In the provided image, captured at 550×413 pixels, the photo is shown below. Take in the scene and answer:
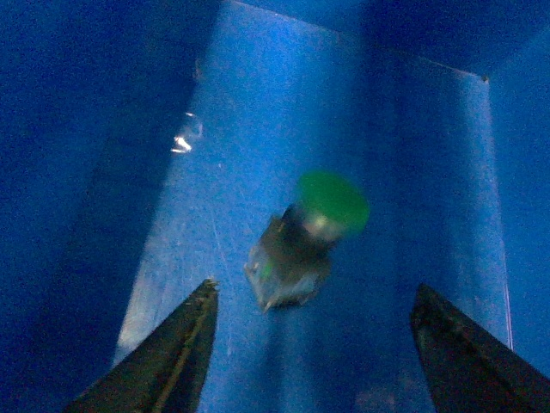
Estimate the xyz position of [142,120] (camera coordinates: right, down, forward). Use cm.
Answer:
(-10.2, -6.9, 25.2)

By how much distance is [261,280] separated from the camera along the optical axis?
203 millimetres

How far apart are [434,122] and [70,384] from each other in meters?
0.331

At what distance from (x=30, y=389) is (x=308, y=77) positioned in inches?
11.21

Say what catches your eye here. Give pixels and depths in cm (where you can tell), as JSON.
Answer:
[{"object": "green button", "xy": [301, 245]}, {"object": "blue container", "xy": [284, 95], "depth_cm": 28.0}]

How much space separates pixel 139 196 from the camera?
0.229 meters

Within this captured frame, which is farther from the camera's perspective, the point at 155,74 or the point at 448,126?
the point at 448,126

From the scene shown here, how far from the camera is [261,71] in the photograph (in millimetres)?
282

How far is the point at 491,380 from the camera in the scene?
2.70 inches

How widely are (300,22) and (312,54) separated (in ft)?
0.131

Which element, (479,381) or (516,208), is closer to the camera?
(479,381)

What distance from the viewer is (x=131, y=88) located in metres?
0.259

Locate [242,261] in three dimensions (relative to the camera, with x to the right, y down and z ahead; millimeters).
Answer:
(-24, 30, 219)

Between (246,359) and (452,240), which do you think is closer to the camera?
(246,359)

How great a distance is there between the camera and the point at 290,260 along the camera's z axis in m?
0.171

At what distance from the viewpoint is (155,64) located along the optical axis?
272 millimetres

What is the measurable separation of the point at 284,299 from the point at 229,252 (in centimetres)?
4.7

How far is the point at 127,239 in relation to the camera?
21.7 centimetres
